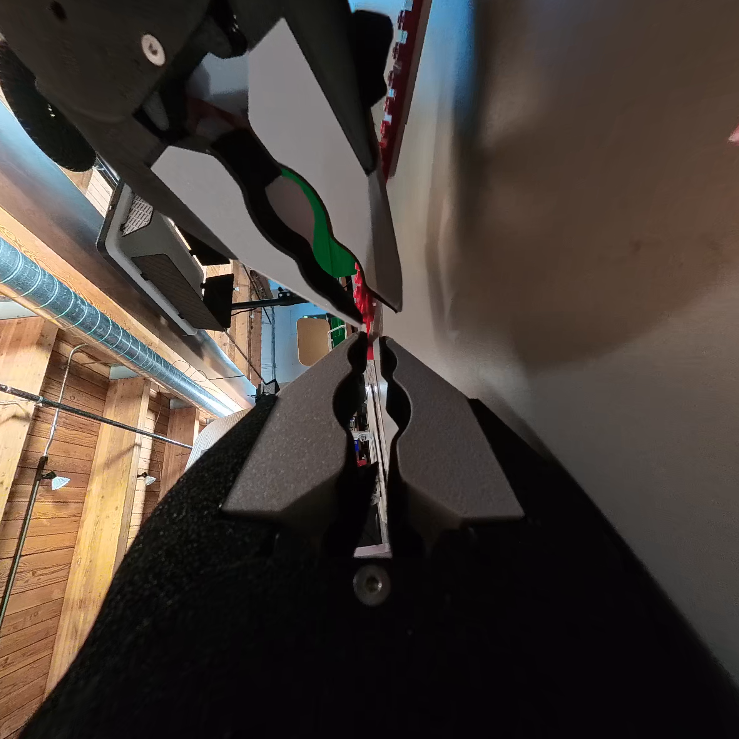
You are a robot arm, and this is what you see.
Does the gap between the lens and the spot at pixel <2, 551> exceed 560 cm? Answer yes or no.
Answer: No.
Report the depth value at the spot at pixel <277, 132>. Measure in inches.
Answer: 3.8 in.
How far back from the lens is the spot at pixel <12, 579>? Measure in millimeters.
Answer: 2247 mm.
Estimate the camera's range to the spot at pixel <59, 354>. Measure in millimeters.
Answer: 2906 mm.
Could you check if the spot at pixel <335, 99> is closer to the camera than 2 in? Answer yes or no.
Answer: No.
